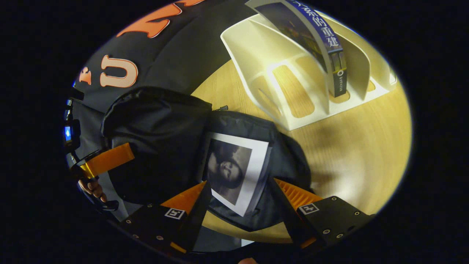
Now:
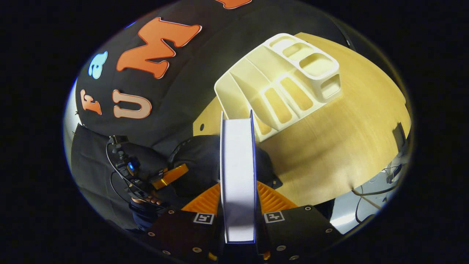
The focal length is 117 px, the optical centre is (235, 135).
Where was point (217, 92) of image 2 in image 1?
[225, 40]
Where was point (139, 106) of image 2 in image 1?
[125, 72]
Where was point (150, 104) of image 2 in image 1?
[136, 69]
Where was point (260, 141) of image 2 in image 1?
[289, 127]
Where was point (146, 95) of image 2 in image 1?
[134, 58]
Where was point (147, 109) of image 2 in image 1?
[133, 75]
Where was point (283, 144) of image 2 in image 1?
[332, 142]
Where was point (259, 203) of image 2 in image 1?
on the gripper
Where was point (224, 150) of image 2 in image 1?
moved
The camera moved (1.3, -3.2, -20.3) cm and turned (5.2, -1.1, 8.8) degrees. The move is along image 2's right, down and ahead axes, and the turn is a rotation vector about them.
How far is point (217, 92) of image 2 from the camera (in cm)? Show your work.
In image 1: (225, 40)
Lens distortion: too large to triangulate
Estimated depth ≈ 38.6 cm
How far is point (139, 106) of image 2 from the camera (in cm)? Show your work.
In image 1: (125, 72)
Lens distortion: too large to triangulate
Estimated depth ≈ 52.0 cm
